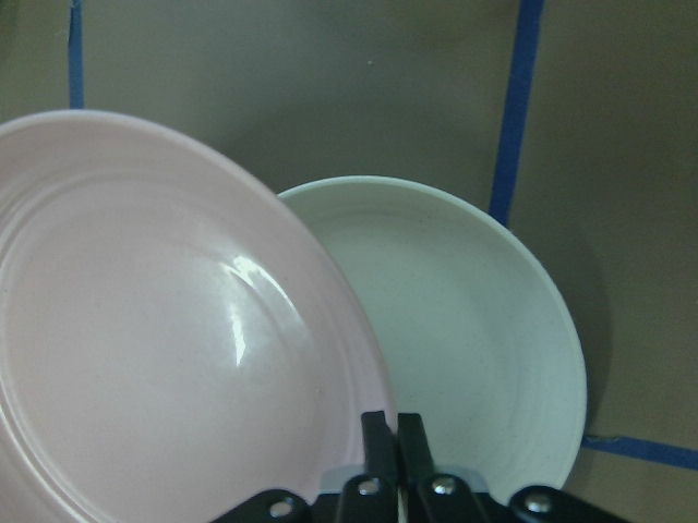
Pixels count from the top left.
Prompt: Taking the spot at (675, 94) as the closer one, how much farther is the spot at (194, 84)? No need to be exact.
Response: 6 cm.

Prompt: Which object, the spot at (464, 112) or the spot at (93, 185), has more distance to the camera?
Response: The spot at (464, 112).

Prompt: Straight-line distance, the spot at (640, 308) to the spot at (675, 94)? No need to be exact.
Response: 9 cm.

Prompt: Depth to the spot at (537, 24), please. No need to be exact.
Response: 22 cm.

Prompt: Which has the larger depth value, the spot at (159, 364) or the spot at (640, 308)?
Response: The spot at (640, 308).

